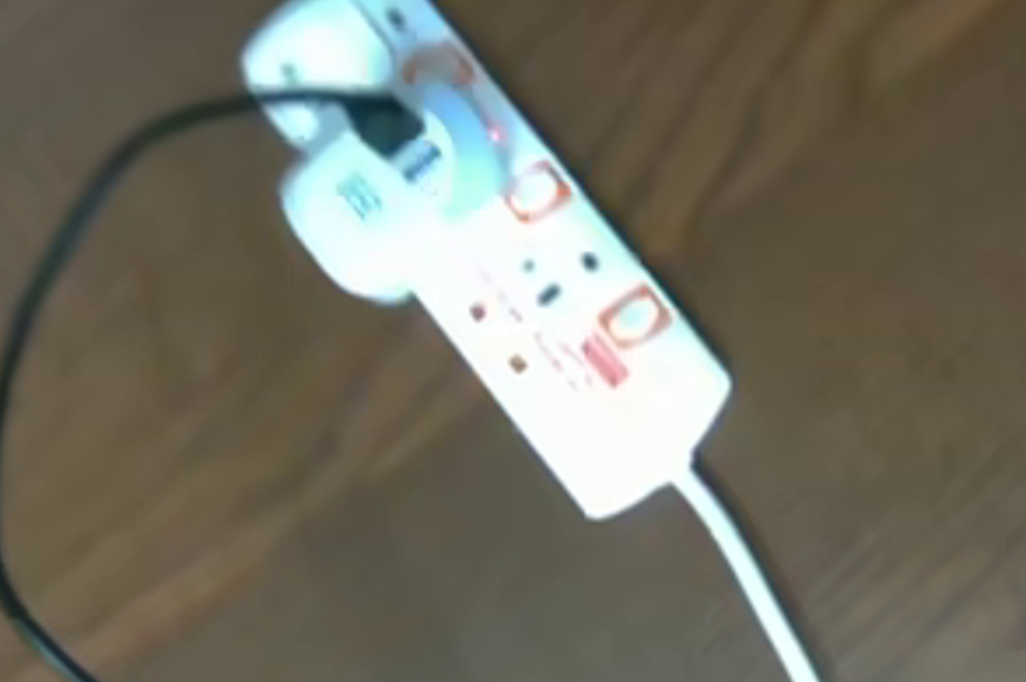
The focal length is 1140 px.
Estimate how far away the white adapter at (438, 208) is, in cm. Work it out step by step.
Real size ≈ 20.7 cm
Edges: (278, 15), (666, 484)
Size in pixels = √((666 − 278)² + (484 − 15)²) = 609 px
Distance = focal length × real size ÷ size in pixels = 1140 × 20.7 ÷ 609 = 38.7 cm
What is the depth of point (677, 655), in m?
0.39
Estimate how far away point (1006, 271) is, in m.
0.38
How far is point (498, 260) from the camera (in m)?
0.38
